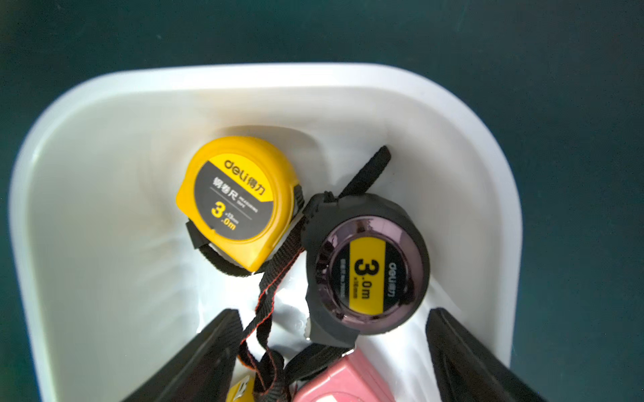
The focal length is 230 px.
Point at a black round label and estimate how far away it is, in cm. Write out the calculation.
Location: (367, 271)
Edges: (369, 236), (369, 315)
Span in pixels = 315 - 236 = 79 px
True span: about 3.3 cm
Distance from the camera = focal length * true span / span in pixels = 230 * 3.3 / 79 = 9.6 cm
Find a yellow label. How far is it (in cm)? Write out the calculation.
Location: (365, 247)
Edges: (367, 314), (368, 236)
Span in pixels = sqrt((368 - 367)^2 + (314 - 236)^2) = 78 px
True span: about 3.2 cm
Distance from the camera = focal length * true span / span in pixels = 230 * 3.2 / 78 = 9.4 cm
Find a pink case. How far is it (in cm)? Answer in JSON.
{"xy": [350, 381], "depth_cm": 12.7}
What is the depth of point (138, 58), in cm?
13.7
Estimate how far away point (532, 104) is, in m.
0.126
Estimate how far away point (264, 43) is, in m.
0.131
